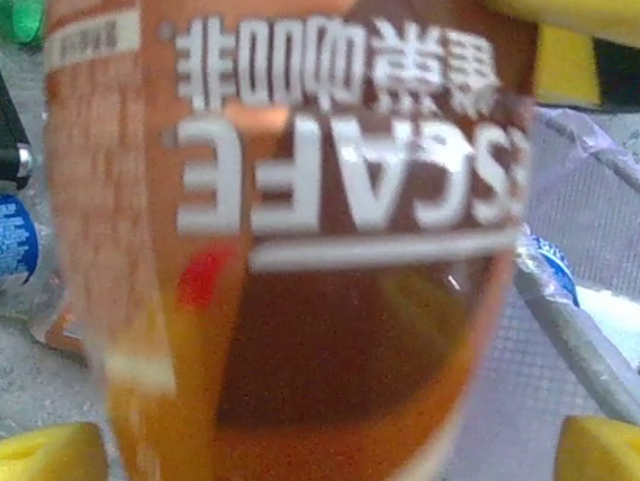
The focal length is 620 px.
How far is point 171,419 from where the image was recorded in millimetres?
63

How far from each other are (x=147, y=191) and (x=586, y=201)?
35.8 cm

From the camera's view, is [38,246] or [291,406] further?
[38,246]

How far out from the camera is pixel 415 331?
60 millimetres

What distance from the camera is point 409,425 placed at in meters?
0.06

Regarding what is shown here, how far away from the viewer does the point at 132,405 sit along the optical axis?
65mm

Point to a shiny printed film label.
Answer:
(326, 159)

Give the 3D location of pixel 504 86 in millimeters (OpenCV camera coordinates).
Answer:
(18, -15, 60)

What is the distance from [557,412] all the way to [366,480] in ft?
0.42

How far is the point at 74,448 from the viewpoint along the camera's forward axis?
8.3cm

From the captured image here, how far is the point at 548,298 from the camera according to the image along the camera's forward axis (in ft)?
0.57

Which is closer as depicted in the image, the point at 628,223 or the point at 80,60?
the point at 80,60

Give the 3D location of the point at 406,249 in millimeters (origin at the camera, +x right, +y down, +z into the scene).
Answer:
(8, 1, 57)

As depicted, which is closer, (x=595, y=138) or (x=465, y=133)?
(x=465, y=133)

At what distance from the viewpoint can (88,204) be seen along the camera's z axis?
0.06m

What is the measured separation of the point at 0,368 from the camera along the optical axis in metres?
0.36

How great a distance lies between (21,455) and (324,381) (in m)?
0.05

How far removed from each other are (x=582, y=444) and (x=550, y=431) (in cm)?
10.0
